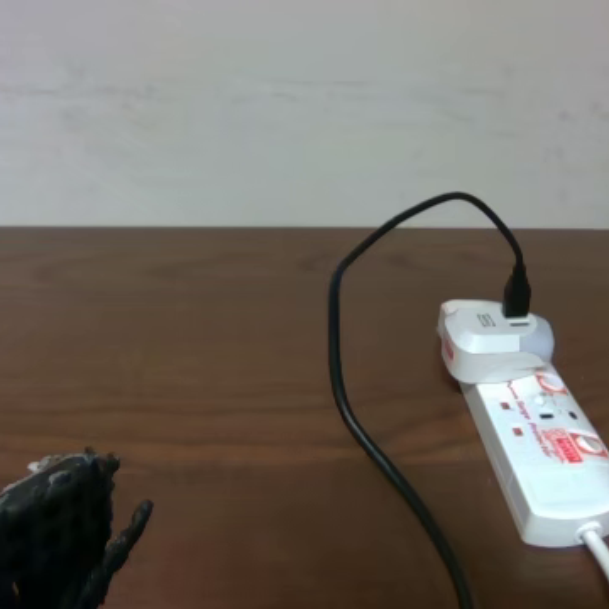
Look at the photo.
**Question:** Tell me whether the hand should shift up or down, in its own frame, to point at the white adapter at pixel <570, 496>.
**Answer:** Down.

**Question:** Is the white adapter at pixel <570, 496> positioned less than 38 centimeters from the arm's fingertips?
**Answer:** Yes.

